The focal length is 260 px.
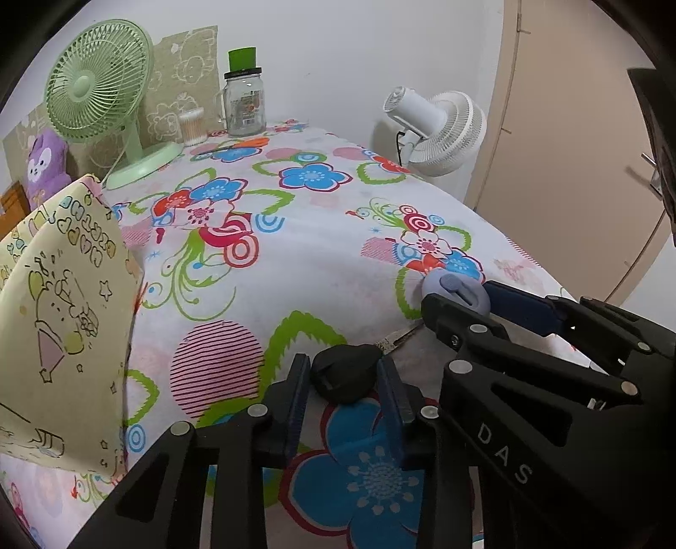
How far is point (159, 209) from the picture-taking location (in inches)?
9.08

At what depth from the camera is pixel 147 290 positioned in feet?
0.510

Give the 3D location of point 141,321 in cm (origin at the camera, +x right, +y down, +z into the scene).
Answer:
(-13.7, 1.8, 13.9)

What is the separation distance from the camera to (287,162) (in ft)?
0.984

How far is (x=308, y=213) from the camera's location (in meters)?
0.218

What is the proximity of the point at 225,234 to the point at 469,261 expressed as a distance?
199mm

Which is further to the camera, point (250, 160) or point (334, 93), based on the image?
point (334, 93)

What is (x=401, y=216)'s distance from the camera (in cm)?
22.2

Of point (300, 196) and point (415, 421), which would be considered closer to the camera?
point (415, 421)

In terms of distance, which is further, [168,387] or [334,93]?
[334,93]

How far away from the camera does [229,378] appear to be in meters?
0.122

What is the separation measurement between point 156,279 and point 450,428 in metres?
0.205

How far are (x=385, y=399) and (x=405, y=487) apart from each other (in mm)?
47

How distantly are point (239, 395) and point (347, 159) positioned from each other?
30.6cm

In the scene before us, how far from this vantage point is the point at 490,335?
8.1 cm

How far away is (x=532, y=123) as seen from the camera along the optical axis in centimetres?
62.9

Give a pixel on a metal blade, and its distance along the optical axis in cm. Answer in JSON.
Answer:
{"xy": [397, 336], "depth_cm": 14.2}

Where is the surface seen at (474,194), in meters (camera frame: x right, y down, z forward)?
(0.650, -0.487, 1.072)
